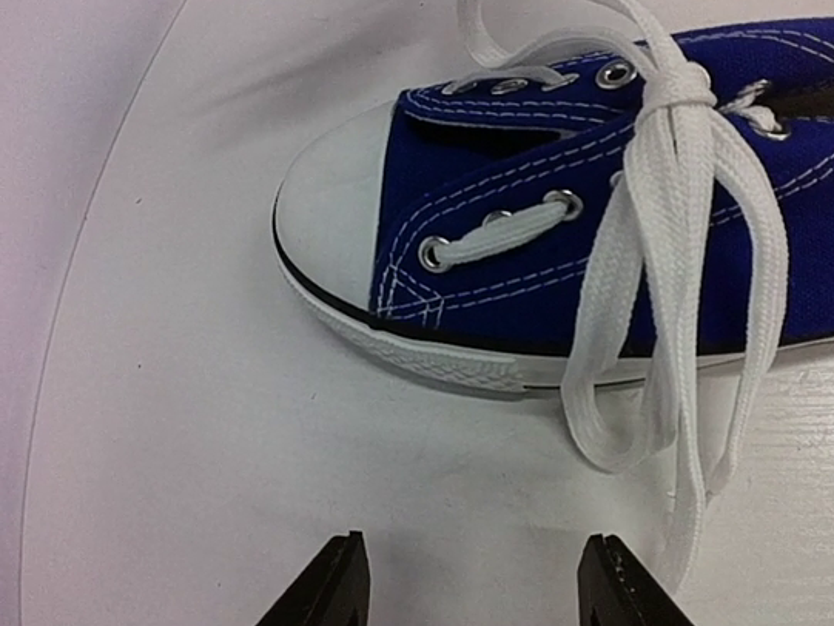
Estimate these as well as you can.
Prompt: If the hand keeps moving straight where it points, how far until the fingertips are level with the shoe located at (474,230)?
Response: Around 57 millimetres forward.

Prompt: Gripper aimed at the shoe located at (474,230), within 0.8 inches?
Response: no

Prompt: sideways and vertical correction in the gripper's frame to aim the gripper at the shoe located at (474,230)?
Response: Go 2 millimetres left and 46 millimetres up.

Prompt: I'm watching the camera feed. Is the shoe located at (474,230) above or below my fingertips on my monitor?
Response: In the image, the shoe located at (474,230) is above the fingertips.

